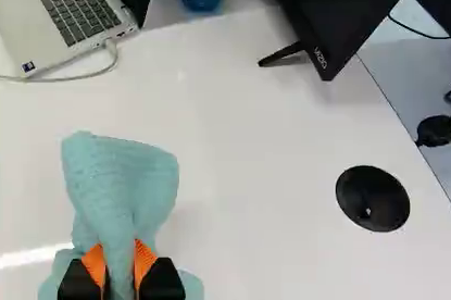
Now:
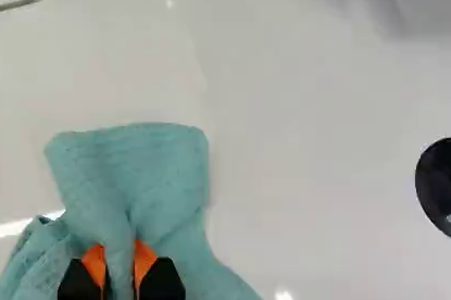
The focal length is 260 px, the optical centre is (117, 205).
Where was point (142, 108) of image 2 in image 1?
[163, 141]
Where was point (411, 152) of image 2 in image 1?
[331, 174]
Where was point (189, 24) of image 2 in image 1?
[193, 94]
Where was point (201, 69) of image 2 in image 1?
[200, 120]
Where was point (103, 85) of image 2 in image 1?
[139, 127]
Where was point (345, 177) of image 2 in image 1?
[288, 187]
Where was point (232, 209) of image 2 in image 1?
[217, 203]
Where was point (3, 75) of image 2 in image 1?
[76, 118]
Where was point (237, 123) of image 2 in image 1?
[221, 153]
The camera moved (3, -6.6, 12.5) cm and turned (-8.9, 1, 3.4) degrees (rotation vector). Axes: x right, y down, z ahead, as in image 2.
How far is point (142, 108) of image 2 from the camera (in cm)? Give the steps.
Same point in image 1: (163, 141)
Lens distortion: small
With the camera's turn undone = (163, 141) rotated by (8.9, -1, -3.4) degrees = (155, 94)
Shift in y = 94 - 108 = -14 px
Pixels from centre = 94 - 205 = -111 px
Depth = (focal length * move down - pixels from centre * move ahead) / shift = (260 * (-6.6) - (-111) * 12.5) / (-14) = (-1716 - (-1387.5)) / (-14) = -328.5 / (-14) = 23.5 cm
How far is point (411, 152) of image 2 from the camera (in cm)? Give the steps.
Same point in image 1: (331, 174)
Lens distortion: too large to triangulate
Depth ≈ 20.4 cm
